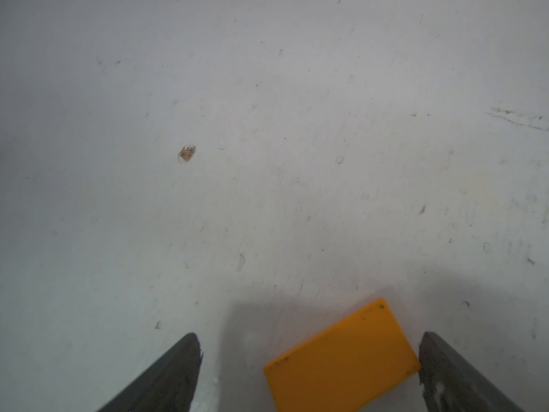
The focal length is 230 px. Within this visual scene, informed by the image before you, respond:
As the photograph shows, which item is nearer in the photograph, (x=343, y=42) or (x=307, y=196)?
(x=307, y=196)

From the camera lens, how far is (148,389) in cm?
6.8

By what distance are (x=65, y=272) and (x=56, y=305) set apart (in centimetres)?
1.6

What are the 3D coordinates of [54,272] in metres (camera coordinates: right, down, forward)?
(-0.117, 0.034, 0.141)

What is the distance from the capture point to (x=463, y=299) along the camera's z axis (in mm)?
91

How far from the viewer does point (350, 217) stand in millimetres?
115

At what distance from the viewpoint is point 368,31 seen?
0.16 metres

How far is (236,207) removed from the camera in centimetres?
13.2

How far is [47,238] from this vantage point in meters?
0.15

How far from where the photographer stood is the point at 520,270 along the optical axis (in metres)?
0.09

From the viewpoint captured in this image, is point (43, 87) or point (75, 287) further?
point (43, 87)

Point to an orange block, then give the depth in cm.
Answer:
[342, 359], 8.3 cm

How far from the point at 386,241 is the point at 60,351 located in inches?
6.57

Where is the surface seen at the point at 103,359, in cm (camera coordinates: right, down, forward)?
(-7.9, 6.8, 11.7)

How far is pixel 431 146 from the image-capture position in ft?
0.39

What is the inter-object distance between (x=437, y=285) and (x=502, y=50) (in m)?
0.15

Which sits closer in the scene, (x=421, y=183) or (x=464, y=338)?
(x=464, y=338)

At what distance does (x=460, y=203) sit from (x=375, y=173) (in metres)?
0.04
